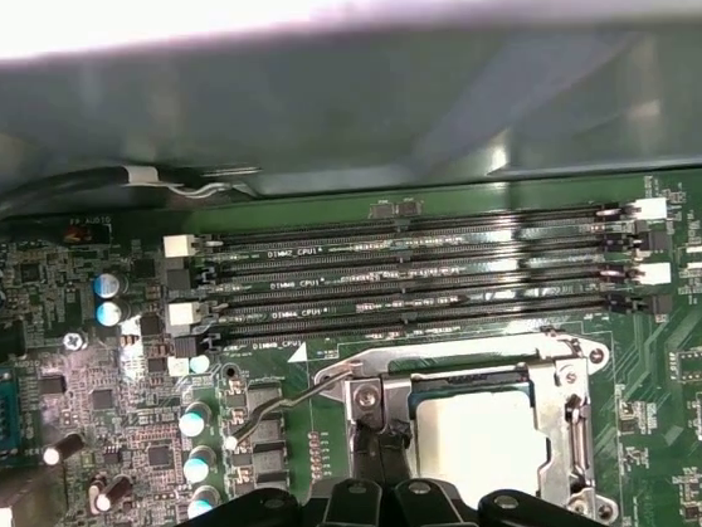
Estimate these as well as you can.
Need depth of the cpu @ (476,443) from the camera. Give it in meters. approx. 0.166 meters
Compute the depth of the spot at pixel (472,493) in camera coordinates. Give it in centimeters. approx. 16.7 centimeters
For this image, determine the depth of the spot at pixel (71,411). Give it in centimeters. approx. 16.6 centimeters
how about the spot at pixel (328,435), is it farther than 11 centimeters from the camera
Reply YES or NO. YES
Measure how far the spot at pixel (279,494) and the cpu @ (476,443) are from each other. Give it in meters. approx. 0.084 meters
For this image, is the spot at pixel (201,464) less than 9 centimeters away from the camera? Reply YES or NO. NO
